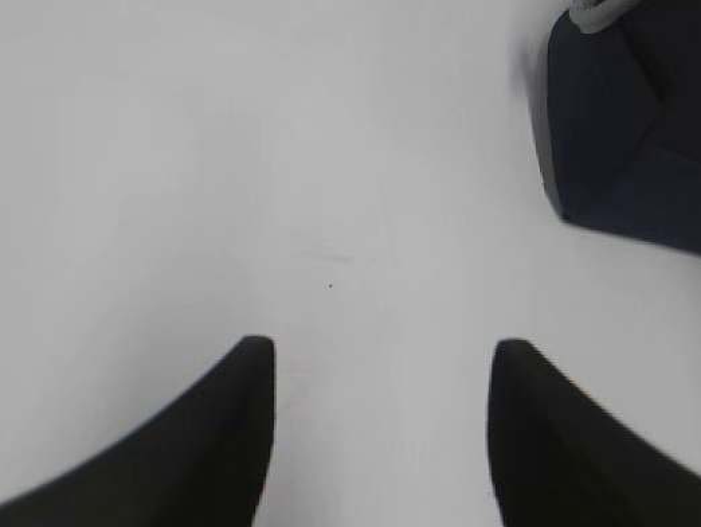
| 3D dist point (378, 321) to point (36, 428) (cm) | 18.7 |
| spatial distance point (563, 356) to point (396, 22) (cm) | 32.3 |
| closer to camera (point (396, 22) vs point (36, 428)) | point (36, 428) |
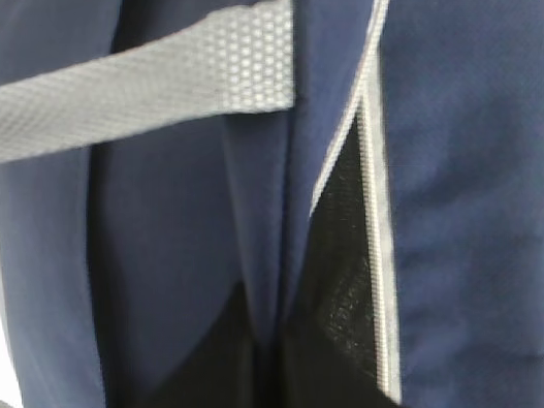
| 3D dist point (160, 229) to point (300, 380) (cm) | 7.1 |
| spatial distance point (198, 31) to point (319, 161) (cm) | 3.5 |
| closer to camera (point (203, 142) vs point (300, 380)) | point (300, 380) |
